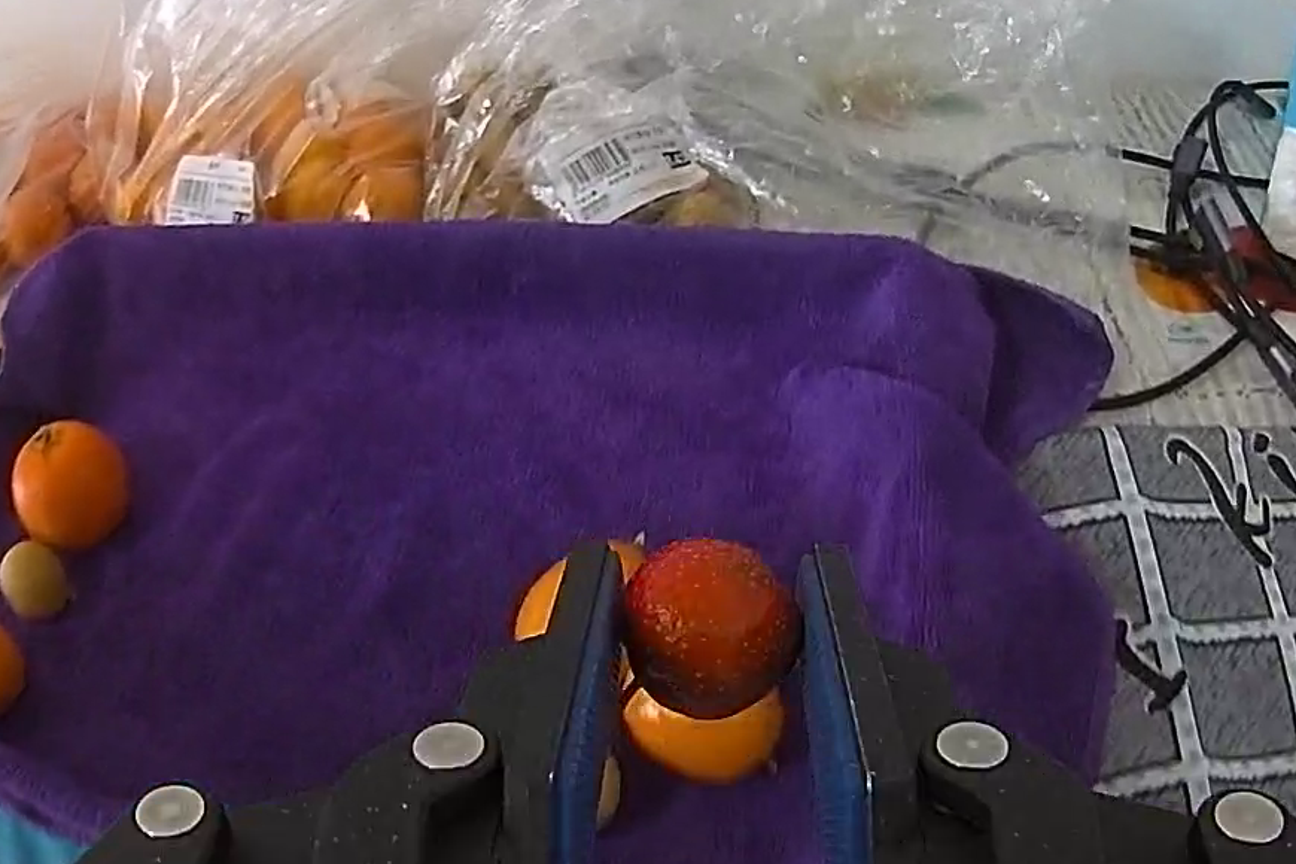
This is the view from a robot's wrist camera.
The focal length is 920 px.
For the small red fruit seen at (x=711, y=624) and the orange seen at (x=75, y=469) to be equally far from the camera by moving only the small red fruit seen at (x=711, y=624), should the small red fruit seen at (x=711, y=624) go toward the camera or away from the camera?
Away from the camera
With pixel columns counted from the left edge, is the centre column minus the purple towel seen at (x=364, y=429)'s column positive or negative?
Positive
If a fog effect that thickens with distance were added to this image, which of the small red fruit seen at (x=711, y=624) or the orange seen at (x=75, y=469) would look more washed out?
The orange
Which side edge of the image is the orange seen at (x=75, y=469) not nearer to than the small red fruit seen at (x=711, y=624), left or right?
Right
